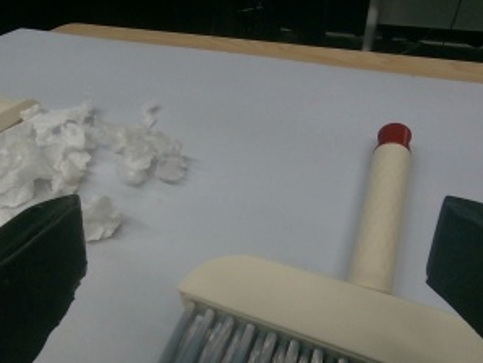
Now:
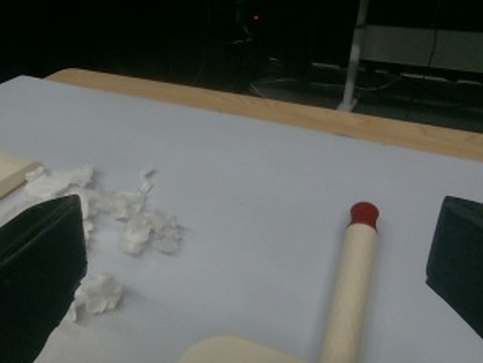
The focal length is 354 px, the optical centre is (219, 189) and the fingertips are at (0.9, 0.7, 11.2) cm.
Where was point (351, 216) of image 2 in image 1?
[380, 137]
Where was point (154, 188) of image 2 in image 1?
[158, 123]
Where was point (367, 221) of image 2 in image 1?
[398, 140]
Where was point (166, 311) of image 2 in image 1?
[169, 239]
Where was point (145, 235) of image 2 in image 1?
[146, 162]
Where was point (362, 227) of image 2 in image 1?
[393, 147]
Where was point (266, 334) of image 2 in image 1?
[283, 258]
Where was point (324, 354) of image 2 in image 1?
[354, 271]
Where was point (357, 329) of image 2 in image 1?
[391, 247]
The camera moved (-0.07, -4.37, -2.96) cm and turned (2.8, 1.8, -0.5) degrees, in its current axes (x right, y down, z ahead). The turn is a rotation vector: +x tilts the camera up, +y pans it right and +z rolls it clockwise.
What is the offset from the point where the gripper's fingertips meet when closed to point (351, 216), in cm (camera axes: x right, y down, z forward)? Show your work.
Same point in image 1: (380, 137)
Lens distortion: small
Corrected for the turn = (380, 137) rotated by (-2.8, -1.8, 0.5) degrees = (366, 156)
Disparity in y = 156 - 216 = -60 px
Pixels from centre = 156 - 189 = -33 px
Depth = (focal length * move down - pixels from centre * move ahead) / disparity = (354 * (-4.37) - (-33) * (-2.96)) / (-60) = (-1546.98 - 97.68) / (-60) = -1644.66 / (-60) = 27.4 cm
Right of the camera = (x - centre x) * depth / focal length = (351 - 219) * 27.4 / 354 = 10.2 cm
Down from the camera = (y - centre y) * depth / focal length = (216 - 189) * 27.4 / 354 = 2.1 cm
From the fingertips = (right, down, depth) - fingertips = (10.2, 2.1, 27.4) - (0.9, 0.7, 11.2) = (9.3, 1.4, 16.2) cm
Is that point where the fingertips would close? no
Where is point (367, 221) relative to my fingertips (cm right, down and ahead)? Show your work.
Same point in image 1: (398, 140)
Lens distortion: small
Corrected for the turn = (398, 140) rotated by (-2.8, -1.8, 0.5) degrees = (384, 160)
Disparity in y = 160 - 221 = -61 px
Pixels from centre = 160 - 189 = -29 px
Depth = (focal length * move down - pixels from centre * move ahead) / disparity = (354 * (-4.37) - (-29) * (-2.96)) / (-61) = (-1546.98 - 85.84) / (-61) = -1632.82 / (-61) = 26.8 cm
Right of the camera = (x - centre x) * depth / focal length = (367 - 219) * 26.8 / 354 = 11.2 cm
Down from the camera = (y - centre y) * depth / focal length = (221 - 189) * 26.8 / 354 = 2.4 cm
From the fingertips = (right, down, depth) - fingertips = (11.2, 2.4, 26.8) - (0.9, 0.7, 11.2) = (10.3, 1.7, 15.6) cm
Is that point where the fingertips would close? no
